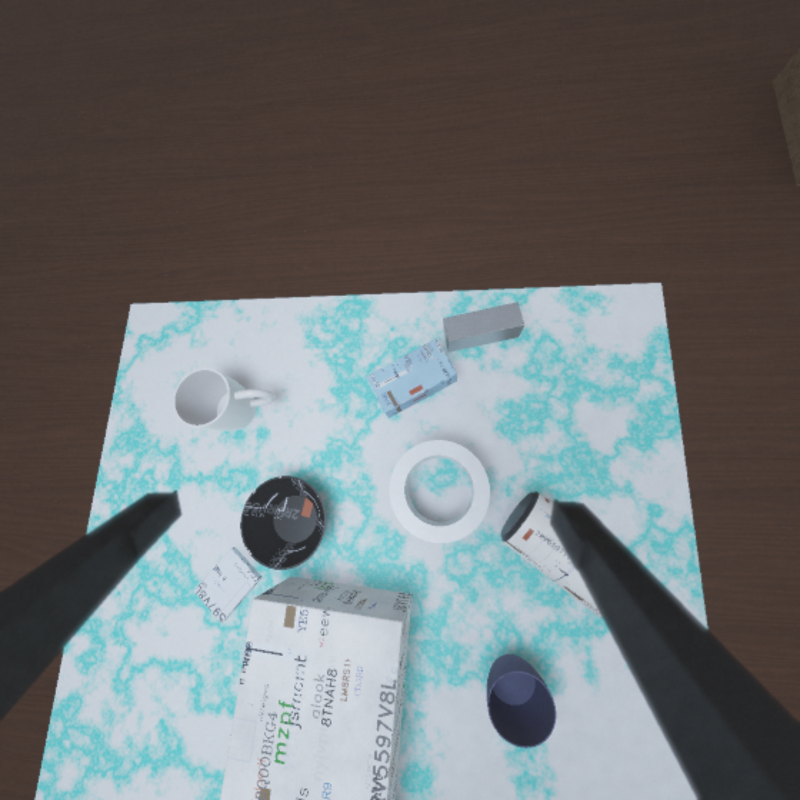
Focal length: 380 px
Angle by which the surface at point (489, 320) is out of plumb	90 deg
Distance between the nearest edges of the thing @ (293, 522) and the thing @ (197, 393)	84 millimeters
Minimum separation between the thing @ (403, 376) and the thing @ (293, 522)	120 millimeters
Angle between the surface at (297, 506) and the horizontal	0 deg
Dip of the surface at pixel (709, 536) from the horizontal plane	0 deg
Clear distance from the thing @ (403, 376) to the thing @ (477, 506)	53 millimeters
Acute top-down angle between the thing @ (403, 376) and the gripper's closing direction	29 deg
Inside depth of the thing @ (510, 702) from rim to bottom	53 millimeters
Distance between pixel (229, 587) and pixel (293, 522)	107 millimeters
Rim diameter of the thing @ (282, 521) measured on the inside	99 millimeters
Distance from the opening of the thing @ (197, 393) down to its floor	74 millimeters
